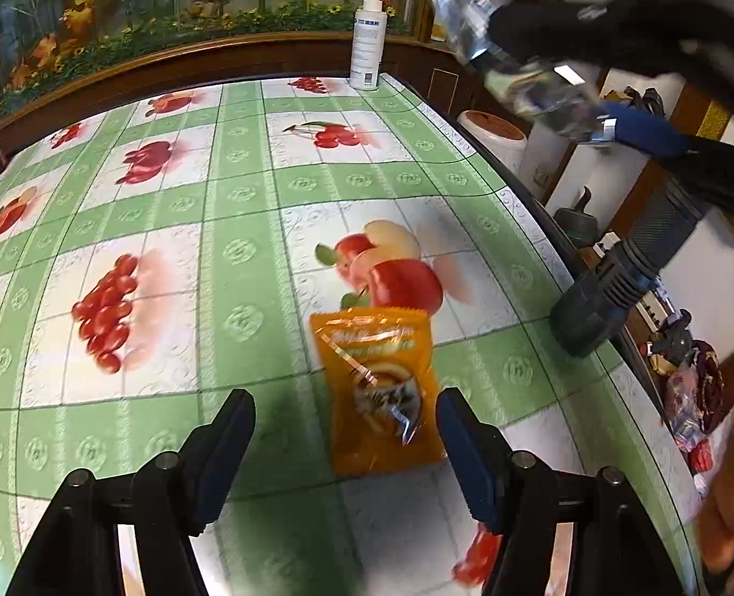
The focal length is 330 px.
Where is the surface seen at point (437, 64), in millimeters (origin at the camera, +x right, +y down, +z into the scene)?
(287, -902, 1039)

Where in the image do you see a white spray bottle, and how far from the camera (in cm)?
[368, 40], 37.2 cm

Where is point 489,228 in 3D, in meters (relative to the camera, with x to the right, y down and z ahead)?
(0.105, -0.059, 0.267)

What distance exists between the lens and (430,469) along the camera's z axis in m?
0.146

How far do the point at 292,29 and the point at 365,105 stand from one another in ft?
2.821

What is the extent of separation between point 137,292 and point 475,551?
248 mm

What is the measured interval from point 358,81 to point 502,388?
1.532 ft

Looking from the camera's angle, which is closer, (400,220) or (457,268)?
(457,268)

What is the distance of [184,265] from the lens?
19.9cm

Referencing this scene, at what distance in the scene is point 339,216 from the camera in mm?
246

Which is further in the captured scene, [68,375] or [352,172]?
[352,172]

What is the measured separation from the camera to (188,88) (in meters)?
0.398

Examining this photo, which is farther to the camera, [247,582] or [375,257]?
[375,257]

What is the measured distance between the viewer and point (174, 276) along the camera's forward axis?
19.2 cm

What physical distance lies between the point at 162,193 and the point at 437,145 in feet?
0.956

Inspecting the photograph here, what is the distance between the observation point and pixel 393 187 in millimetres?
280

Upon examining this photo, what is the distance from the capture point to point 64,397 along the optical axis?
0.128m

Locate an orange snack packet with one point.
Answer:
[380, 390]

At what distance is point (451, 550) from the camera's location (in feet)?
0.398
